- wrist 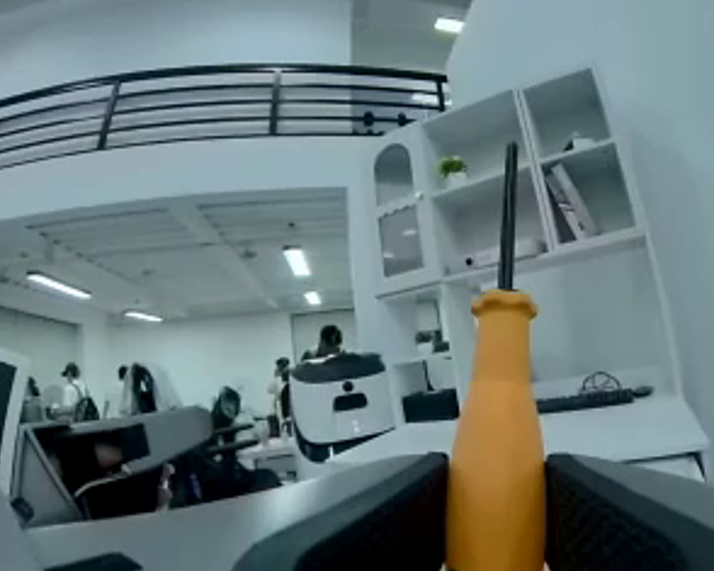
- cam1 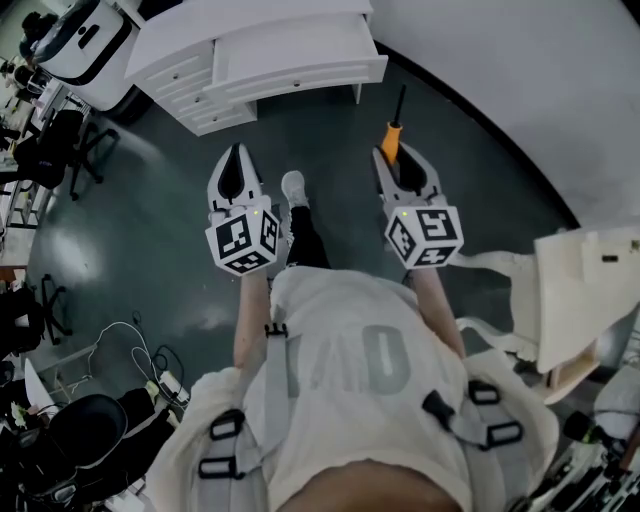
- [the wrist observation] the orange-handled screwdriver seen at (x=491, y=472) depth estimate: 3.6 inches
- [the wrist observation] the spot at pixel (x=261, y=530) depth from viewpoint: 2.8 inches
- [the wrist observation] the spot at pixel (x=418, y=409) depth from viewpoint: 52.9 inches
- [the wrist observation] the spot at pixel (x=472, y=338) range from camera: 51.9 inches
